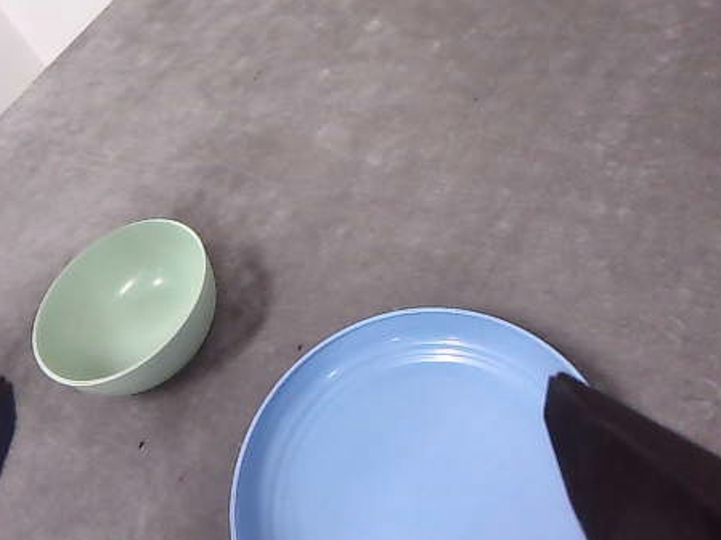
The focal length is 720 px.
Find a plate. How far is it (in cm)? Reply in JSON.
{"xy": [419, 470], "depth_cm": 38.8}
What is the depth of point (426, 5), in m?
0.67
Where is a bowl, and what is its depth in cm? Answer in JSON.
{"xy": [126, 307], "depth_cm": 56.9}
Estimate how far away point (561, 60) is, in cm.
55.3
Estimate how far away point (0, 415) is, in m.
0.12
